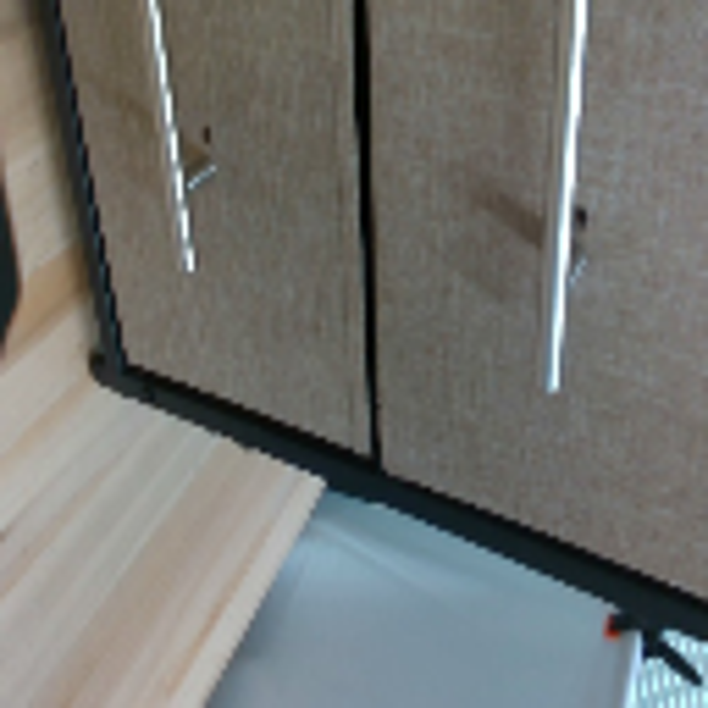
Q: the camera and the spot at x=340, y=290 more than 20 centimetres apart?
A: yes
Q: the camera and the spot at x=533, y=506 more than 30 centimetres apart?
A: yes
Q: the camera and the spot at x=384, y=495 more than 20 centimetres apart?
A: yes
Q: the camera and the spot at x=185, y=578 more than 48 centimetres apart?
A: yes
